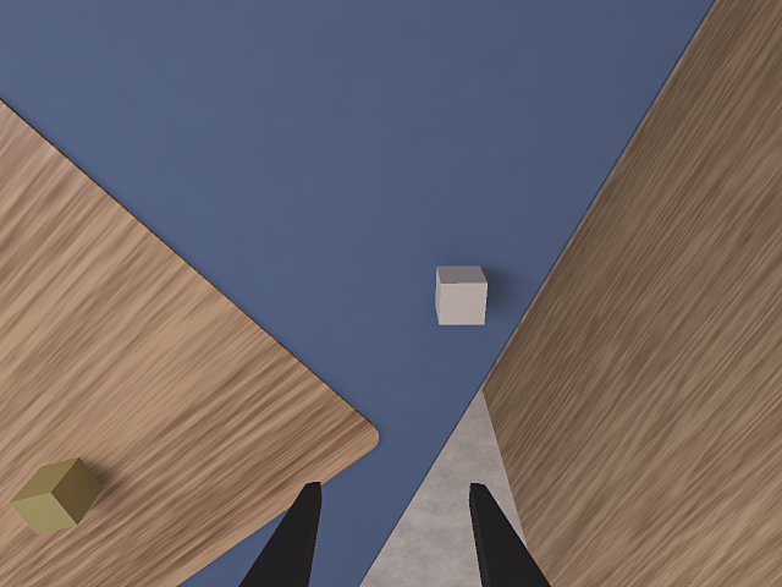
[request] What's the remaining forward stroke to the cube at (461, 295)?
[reply] approx. 12cm
[request] Robot, how far are your fingertips from the cube at (56, 495)?
[reply] approx. 25cm
[request] Which way to the cube at (461, 295) from the tool tip, left or right?
[reply] right
[request] How far ahead of your fingertips is pixel (114, 278), counting only the way the gripper faces?
[reply] approx. 14cm
[request] Say how far the tool tip is from pixel (756, 582).
[reply] approx. 44cm
